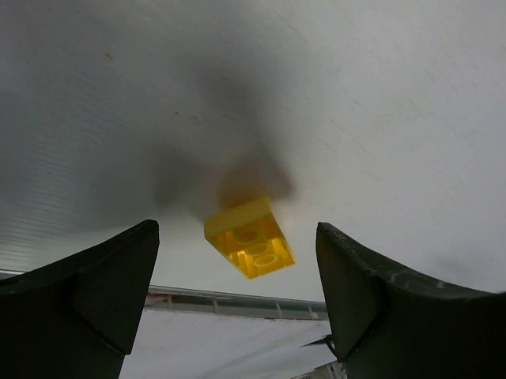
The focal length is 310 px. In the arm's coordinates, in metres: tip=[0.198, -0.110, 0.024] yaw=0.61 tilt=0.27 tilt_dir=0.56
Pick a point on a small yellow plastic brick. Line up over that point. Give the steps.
Small yellow plastic brick: pixel (245, 233)
Where the gripper would land: (235, 227)
Offset right in the picture: about 0.003 m
Offset up in the picture: about 0.004 m
Picture right, in the arm's axes = (cos(yaw), sin(yaw)) = (cos(0.61), sin(0.61)) = (0.820, 0.573)
Picture up, in the arm's axes = (-sin(yaw), cos(yaw)) = (-0.573, 0.820)
Move = offset right * picture right + offset up * picture up = 0.003 * (0.820, 0.573) + 0.004 * (-0.573, 0.820) = (0.000, 0.005) m
Target = tip + move = (0.198, -0.110) + (0.000, 0.005) = (0.198, -0.105) m
Distance to move = sqrt(0.000^2 + 0.005^2) = 0.005 m
Lined up before moving (within 0.02 m)? 0.005 < 0.02, so yes
